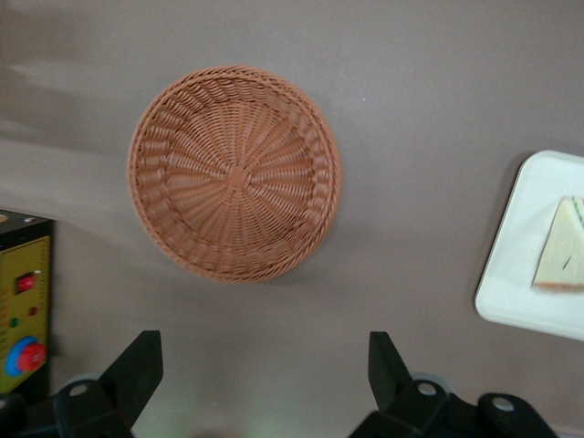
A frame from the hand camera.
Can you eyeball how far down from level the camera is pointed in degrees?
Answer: 78 degrees.
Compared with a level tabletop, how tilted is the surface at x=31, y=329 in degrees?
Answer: 90 degrees.
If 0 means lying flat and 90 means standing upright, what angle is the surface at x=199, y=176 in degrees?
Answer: 1 degree.
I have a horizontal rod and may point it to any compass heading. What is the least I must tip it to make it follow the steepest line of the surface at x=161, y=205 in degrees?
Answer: 52 degrees.
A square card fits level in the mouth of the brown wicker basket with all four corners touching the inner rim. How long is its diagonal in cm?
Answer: 27.4 centimetres.
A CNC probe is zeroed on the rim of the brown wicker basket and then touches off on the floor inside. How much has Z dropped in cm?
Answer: 4.3 centimetres.
